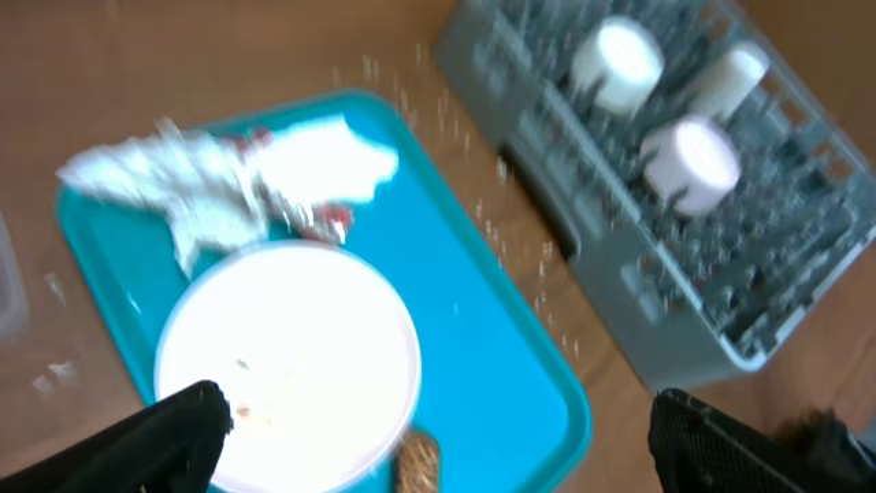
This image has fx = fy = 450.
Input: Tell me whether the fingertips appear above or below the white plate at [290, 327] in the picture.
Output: below
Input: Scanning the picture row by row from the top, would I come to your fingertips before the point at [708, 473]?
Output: yes
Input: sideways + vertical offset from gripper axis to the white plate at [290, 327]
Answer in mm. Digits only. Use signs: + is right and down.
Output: -116, 136
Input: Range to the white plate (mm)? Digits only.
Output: 346
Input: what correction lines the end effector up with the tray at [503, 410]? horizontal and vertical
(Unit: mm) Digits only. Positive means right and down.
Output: 56, 229
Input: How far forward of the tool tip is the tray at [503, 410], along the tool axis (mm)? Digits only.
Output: 219
